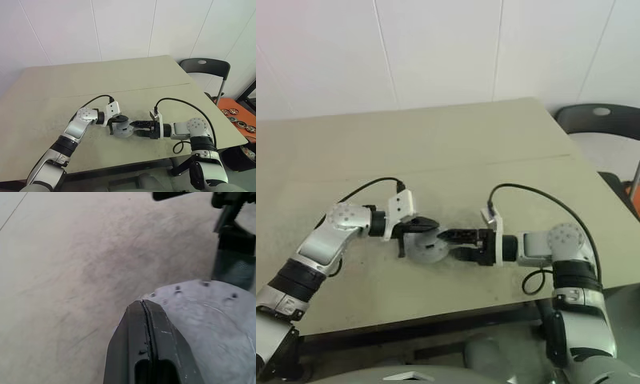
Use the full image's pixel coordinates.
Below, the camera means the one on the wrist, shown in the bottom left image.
**What's the length of the vector from point (180, 205) to the lid near (214, 331)? Round it. Write numbers in words.**
Fifteen centimetres

**Point (58, 255) is how far from point (244, 367)? Round it. Write numbers in words.**
Seventeen centimetres

**Point (131, 261) vs the lid near (214, 331), which is nearer the lens?**
The lid near (214, 331)

